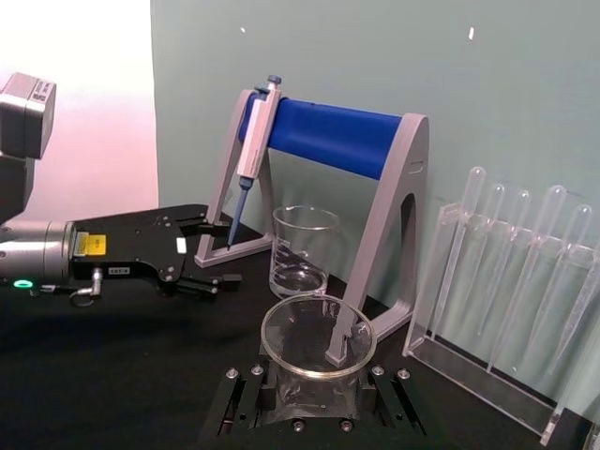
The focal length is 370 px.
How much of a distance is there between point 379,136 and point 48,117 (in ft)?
0.96

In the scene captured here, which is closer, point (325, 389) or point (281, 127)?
point (325, 389)

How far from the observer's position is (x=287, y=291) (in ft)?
1.69

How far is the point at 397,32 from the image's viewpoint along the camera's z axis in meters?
0.45

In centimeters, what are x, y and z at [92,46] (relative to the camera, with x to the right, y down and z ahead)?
(-47.7, -41.6, 84.9)

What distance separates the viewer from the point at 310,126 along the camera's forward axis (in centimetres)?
45.6

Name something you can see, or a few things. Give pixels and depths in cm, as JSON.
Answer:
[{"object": "pipette", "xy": [254, 140], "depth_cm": 48.7}]

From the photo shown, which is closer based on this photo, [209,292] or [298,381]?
[298,381]

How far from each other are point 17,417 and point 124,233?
0.18 metres

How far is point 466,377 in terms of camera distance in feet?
1.33

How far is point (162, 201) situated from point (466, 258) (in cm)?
87.8

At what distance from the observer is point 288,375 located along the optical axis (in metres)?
0.14

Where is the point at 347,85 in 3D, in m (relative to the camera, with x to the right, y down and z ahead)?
(0.071, -0.199, 0.524)

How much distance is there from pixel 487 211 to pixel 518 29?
182 millimetres

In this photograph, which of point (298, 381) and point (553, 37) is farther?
point (553, 37)

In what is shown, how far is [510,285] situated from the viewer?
40.8cm

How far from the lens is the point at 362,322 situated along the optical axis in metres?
0.17

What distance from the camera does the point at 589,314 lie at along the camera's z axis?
1.181ft
